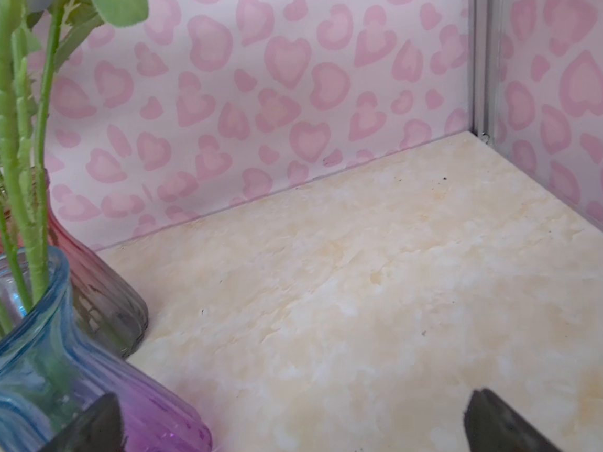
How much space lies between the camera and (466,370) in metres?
0.314

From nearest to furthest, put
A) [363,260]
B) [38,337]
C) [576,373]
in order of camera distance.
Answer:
[38,337], [576,373], [363,260]

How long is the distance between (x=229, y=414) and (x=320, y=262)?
0.641 feet

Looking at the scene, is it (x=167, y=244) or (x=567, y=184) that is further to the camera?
(x=167, y=244)

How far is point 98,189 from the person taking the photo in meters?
0.608

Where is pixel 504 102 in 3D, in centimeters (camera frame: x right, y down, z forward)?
(33.0, -18.9, 57.2)

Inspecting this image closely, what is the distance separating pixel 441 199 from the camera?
490mm

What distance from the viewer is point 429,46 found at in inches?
21.81

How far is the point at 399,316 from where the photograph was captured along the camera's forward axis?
0.372m

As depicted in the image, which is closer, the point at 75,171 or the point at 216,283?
the point at 216,283

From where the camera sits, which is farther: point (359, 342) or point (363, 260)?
point (363, 260)

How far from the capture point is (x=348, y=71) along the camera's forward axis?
1.833 ft

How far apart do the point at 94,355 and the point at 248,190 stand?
450 millimetres

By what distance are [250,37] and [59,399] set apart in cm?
48.1

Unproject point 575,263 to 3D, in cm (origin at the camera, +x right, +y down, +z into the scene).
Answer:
(27.7, 3.5, 36.3)

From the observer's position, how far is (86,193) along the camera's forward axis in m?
0.610

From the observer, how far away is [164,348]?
1.387 feet

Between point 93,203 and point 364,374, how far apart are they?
0.545 metres

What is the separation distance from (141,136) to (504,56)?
1.934 feet

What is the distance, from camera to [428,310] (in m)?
0.367

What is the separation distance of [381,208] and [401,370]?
0.234 metres

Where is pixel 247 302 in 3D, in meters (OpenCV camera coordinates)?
(-0.068, 0.090, 0.442)

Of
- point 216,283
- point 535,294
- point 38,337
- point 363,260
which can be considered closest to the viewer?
point 38,337
